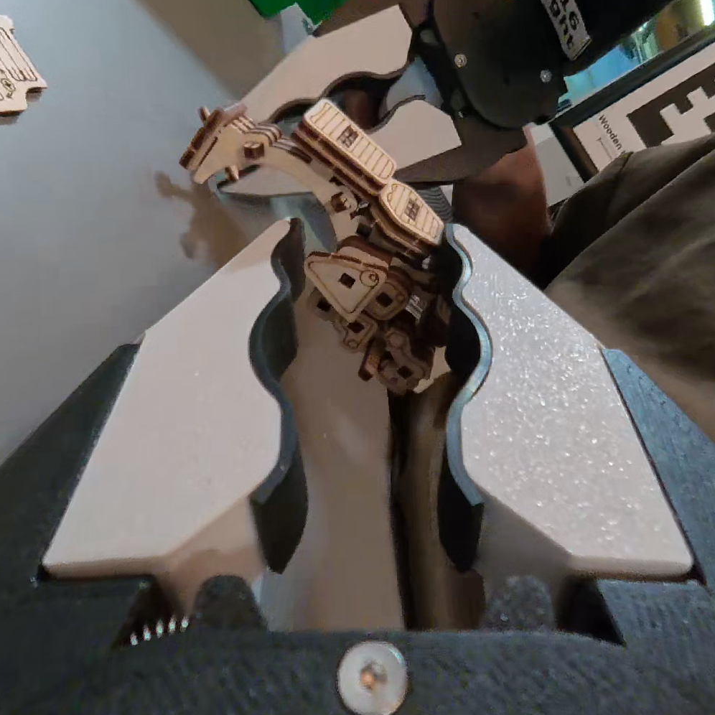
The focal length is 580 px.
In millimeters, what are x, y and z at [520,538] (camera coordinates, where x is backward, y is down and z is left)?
(-70, 20, -19)

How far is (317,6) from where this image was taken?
36.0 centimetres

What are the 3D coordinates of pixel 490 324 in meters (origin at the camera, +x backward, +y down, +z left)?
(-0.098, -0.006, -0.023)

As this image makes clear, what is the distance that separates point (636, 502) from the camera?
71 millimetres

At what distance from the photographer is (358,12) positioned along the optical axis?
22.1cm

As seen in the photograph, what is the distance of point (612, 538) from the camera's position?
68mm

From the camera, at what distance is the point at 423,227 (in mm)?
128

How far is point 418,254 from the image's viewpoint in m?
0.130

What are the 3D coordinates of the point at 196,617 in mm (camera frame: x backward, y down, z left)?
(-64, 26, 16)

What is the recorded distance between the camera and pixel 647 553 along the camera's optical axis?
0.066 metres

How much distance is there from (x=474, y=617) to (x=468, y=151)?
0.621 ft

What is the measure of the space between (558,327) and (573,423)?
0.022 metres

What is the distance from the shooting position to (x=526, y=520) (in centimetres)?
7.0

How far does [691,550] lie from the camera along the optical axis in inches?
2.59
